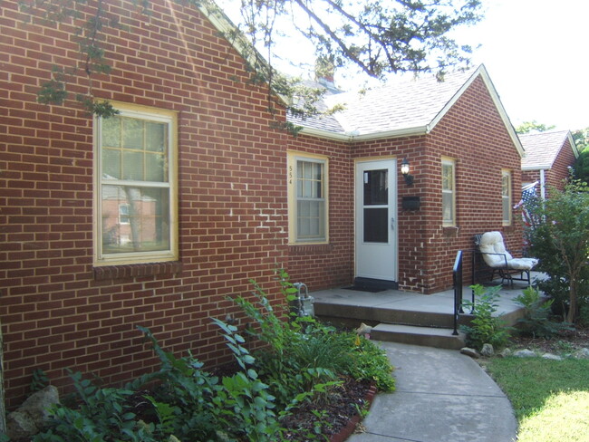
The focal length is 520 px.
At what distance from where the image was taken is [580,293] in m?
8.52

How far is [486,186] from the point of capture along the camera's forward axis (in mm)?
11492

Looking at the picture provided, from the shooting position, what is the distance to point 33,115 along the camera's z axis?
4.32m

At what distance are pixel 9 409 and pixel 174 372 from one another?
4.55 ft

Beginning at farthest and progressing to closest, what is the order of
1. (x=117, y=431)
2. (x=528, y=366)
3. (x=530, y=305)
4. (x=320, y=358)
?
(x=530, y=305), (x=528, y=366), (x=320, y=358), (x=117, y=431)

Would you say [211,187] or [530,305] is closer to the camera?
[211,187]

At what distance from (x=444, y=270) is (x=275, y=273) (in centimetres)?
484

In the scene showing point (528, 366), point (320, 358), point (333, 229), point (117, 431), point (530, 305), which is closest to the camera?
point (117, 431)

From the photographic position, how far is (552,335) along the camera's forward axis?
25.6 ft

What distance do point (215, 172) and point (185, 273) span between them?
3.75 ft

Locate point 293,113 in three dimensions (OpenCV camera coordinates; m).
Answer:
(-0.01, -1.18, 5.66)

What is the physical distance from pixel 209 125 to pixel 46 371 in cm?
289

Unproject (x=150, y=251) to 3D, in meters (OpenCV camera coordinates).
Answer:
(-1.46, 0.31, 5.26)

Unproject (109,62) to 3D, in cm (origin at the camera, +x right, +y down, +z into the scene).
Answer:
(-173, -147, 481)

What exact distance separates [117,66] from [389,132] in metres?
6.00

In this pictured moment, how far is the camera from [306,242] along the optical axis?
9758 mm

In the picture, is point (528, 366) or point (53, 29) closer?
point (53, 29)

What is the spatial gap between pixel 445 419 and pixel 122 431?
283cm

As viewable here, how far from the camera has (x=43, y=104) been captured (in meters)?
4.33

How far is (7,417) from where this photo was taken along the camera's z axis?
3869 millimetres

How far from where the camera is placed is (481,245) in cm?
1072

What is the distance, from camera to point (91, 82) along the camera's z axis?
470 cm
